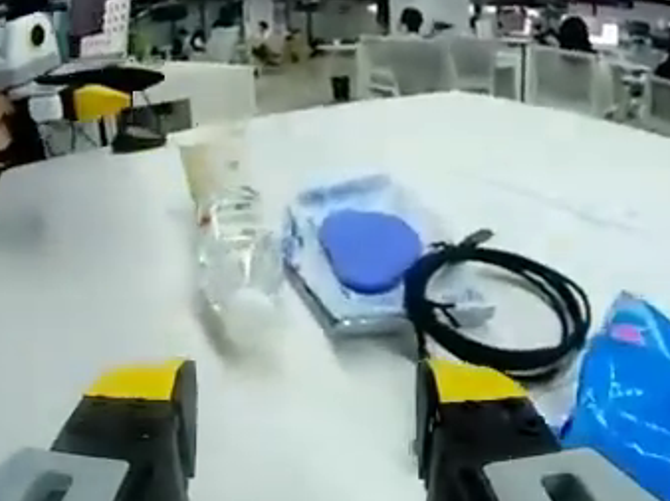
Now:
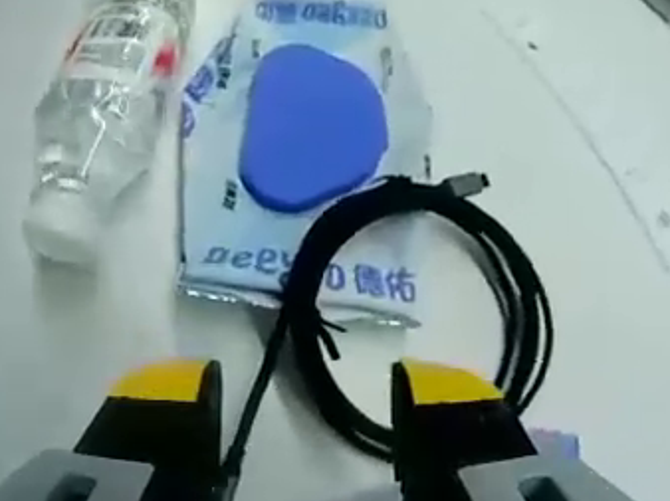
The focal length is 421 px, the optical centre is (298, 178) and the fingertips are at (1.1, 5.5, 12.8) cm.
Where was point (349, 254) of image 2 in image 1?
[432, 292]
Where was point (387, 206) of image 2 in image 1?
[441, 261]
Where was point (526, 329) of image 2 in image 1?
[568, 299]
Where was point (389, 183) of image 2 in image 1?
[436, 248]
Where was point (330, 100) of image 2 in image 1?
[374, 231]
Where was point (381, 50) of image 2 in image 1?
[395, 195]
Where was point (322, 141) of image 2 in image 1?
[382, 251]
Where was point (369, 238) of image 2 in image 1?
[439, 283]
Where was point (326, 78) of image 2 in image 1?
[366, 222]
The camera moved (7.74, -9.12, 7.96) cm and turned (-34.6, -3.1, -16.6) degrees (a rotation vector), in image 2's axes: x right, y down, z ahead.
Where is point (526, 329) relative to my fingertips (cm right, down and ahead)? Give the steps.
In image 1: (568, 299)
Lens distortion: too large to triangulate
Estimated depth ≈ 17.4 cm
Right of the camera ≈ 11.1 cm
Down from the camera ≈ 7.4 cm
Offset = (right, down, depth) − fingertips = (11.1, 7.4, 17.4) − (1.1, 5.5, 12.8) = (10.0, 1.9, 4.6) cm
If I closed now, would that point be between the fingertips? no
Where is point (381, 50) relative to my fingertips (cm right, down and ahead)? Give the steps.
In image 1: (395, 195)
Lens distortion: too large to triangulate
Estimated depth ≈ 25.9 cm
Right of the camera ≈ 5.4 cm
Down from the camera ≈ -8.3 cm
Offset = (right, down, depth) − fingertips = (5.4, -8.3, 25.9) − (1.1, 5.5, 12.8) = (4.3, -13.8, 13.1) cm
If I closed now, would that point be between the fingertips? no
